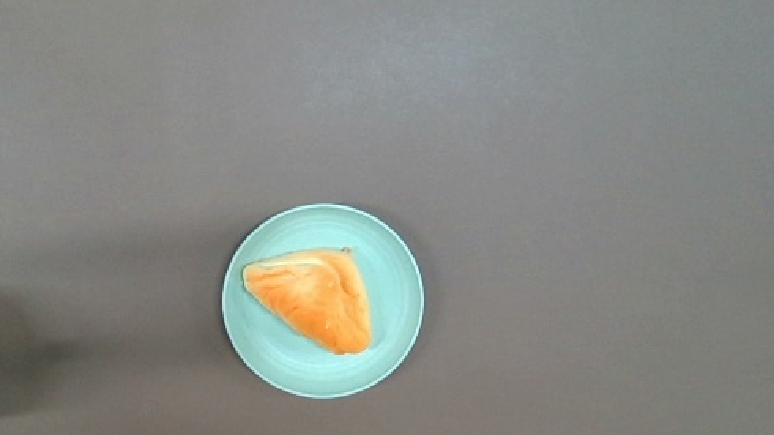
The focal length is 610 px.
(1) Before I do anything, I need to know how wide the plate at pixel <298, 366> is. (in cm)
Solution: It measures about 20.1 cm.
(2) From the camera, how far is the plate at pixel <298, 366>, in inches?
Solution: About 24.7 in from the camera.
